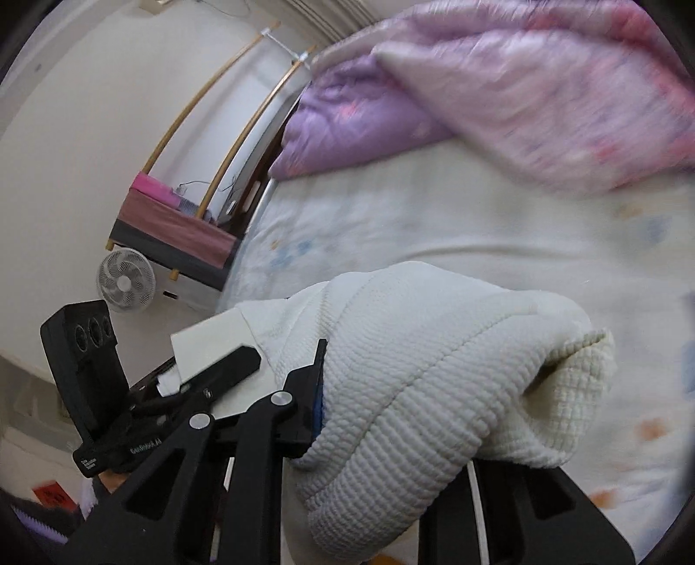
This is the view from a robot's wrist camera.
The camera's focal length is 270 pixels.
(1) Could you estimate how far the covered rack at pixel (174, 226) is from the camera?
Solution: The covered rack at pixel (174, 226) sits about 1276 mm away.
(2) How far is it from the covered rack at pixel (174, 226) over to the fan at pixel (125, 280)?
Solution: 424 mm
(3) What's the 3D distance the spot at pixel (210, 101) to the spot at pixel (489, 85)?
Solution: approx 2028 mm
